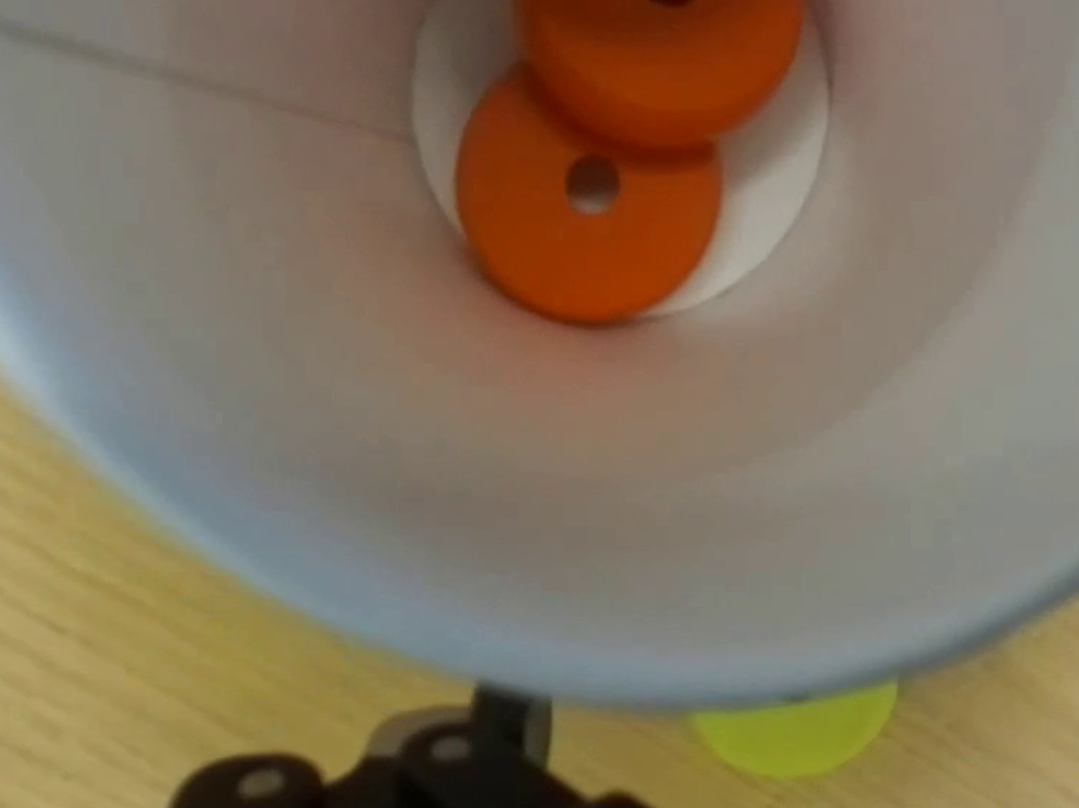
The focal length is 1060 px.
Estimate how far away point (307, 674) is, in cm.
18.0
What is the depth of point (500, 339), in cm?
12.4
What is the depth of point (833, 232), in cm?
14.0
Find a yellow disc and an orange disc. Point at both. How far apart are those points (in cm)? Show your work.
Yellow disc: at (803, 739), depth ≈ 17.5 cm
Orange disc: at (662, 47), depth ≈ 13.1 cm
Difference in the image plane ≈ 9.8 cm
Depth difference = 17.5 − 13.1 = 4.4 cm
Straight-line distance = √(difference in the image plane² + depth difference²) = √(9.8² + 4.4²) = 10.7 cm
